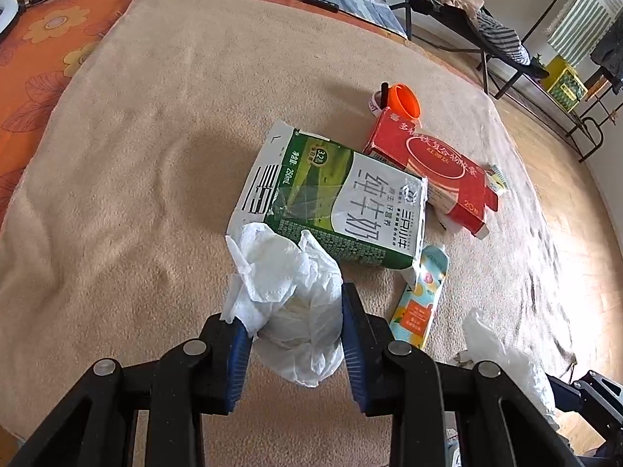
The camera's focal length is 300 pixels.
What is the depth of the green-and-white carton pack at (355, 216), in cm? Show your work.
Physical size ≈ 13.3 cm
Endpoints: (248, 176), (422, 242)
Size in pixels = √((422 - 248)² + (242 - 176)²) = 186 px
Distance = focal length × physical size / size in pixels = 300 × 13.3 / 186 = 21.5 cm
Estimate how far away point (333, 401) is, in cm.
17.0
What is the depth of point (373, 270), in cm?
22.1
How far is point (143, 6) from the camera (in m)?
0.29
